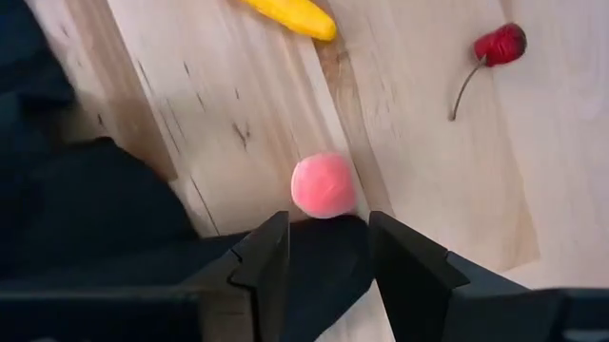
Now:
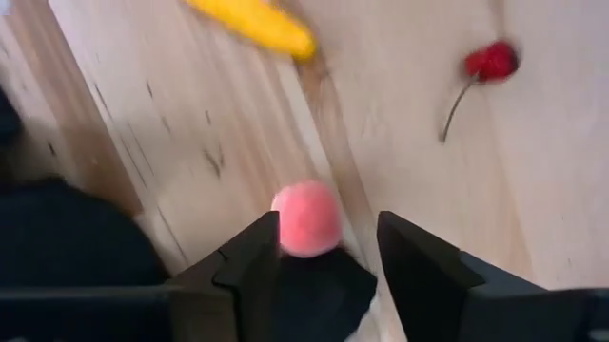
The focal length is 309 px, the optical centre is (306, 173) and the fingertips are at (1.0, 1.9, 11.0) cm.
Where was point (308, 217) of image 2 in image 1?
[325, 185]
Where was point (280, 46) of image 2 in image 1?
[302, 28]
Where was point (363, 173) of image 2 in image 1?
[377, 148]
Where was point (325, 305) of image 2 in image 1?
[339, 266]
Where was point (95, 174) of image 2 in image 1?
[136, 140]
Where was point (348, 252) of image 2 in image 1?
[361, 220]
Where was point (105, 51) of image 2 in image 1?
[148, 32]
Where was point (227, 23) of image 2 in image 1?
[256, 7]
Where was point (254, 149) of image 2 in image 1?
[278, 123]
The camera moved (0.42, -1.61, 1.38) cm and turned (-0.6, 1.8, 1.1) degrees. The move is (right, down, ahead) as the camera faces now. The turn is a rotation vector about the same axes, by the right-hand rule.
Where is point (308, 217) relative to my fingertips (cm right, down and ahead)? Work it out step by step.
In image 1: (325, 185)
Lens distortion: small
Corrected for the turn = (325, 185) rotated by (0.6, -1.8, -1.1) degrees = (315, 181)
Disparity in y = 181 - 217 = -36 px
Pixels from centre = 181 - 173 = 8 px
Depth = (focal length · move down - pixels from centre · move ahead) / disparity = (309 · (-1.61) - 8 · 1.38) / (-36) = (-497.49 - 11.04) / (-36) = -508.53 / (-36) = 14.1 cm
Right of the camera = (x - centre x) · depth / focal length = (308 - 306) · 14.1 / 309 = 0.1 cm
Down from the camera = (y - centre y) · depth / focal length = (217 - 173) · 14.1 / 309 = 2.0 cm
From the fingertips = (right, down, depth) - fingertips = (0.1, 2.0, 14.1) - (1.0, 1.9, 11.0) = (-0.9, 0.1, 3.1) cm
Is that point where the fingertips would close? no
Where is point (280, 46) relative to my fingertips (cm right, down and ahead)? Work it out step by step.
In image 1: (302, 28)
Lens distortion: small
Corrected for the turn = (302, 28) rotated by (0.6, -1.8, -1.1) degrees = (289, 24)
Disparity in y = 24 - 46 = -22 px
Pixels from centre = 24 - 173 = -149 px
Depth = (focal length · move down - pixels from centre · move ahead) / disparity = (309 · (-1.61) - (-149) · 1.38) / (-22) = (-497.49 - (-205.62)) / (-22) = -291.87 / (-22) = 13.3 cm
Right of the camera = (x - centre x) · depth / focal length = (280 - 306) · 13.3 / 309 = -1.1 cm
Down from the camera = (y - centre y) · depth / focal length = (46 - 173) · 13.3 / 309 = -5.5 cm
From the fingertips = (right, down, depth) - fingertips = (-1.1, -5.5, 13.3) - (1.0, 1.9, 11.0) = (-2.1, -7.4, 2.3) cm
Is that point where the fingertips would close? no
